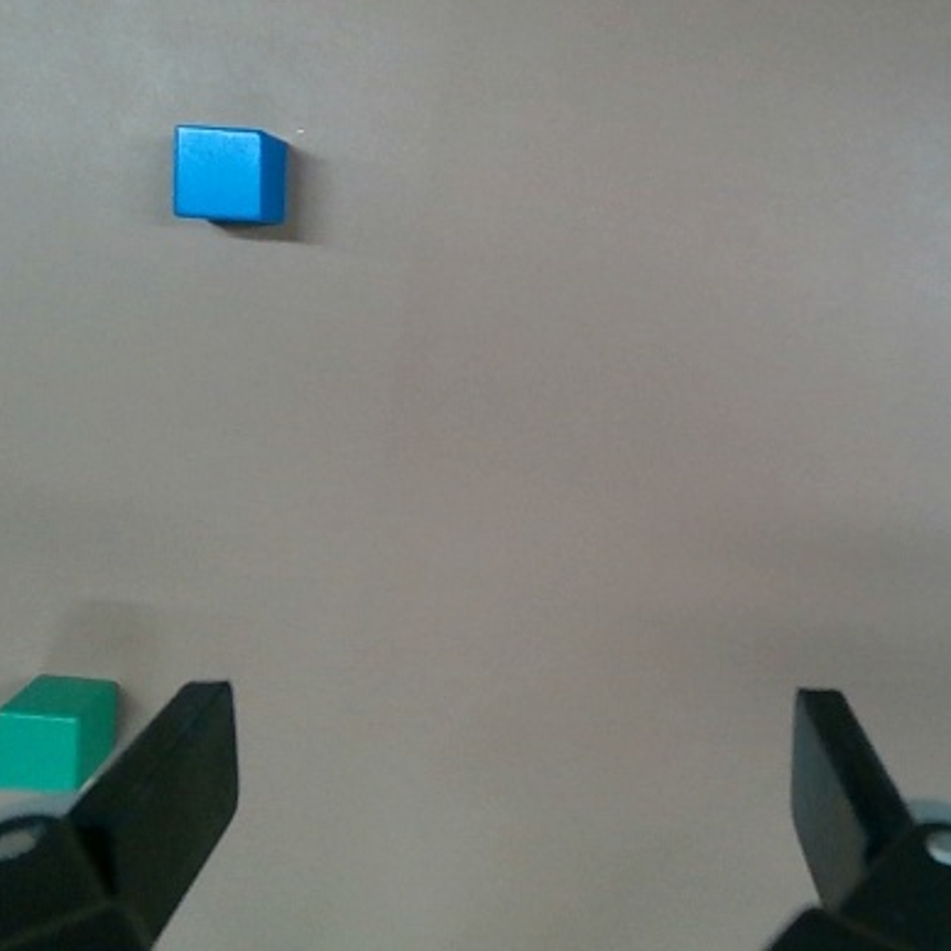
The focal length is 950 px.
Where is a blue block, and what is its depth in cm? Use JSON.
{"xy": [234, 175], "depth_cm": 52.1}
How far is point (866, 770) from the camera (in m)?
0.122
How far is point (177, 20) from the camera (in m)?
0.557
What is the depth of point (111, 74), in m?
0.559
